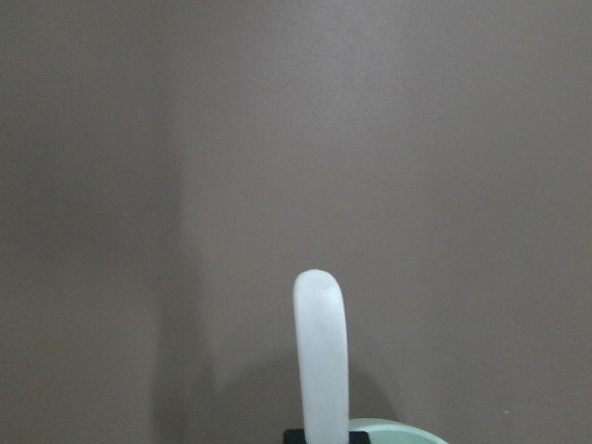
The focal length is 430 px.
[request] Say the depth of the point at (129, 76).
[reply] In camera coordinates, the point at (129, 76) has a depth of 0.252 metres.
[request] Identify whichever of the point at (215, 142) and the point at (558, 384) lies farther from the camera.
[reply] Of the point at (215, 142) and the point at (558, 384), the one sitting further away is the point at (558, 384).
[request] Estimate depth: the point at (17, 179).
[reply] Along the camera's viewing axis, the point at (17, 179) is 0.234 metres out.
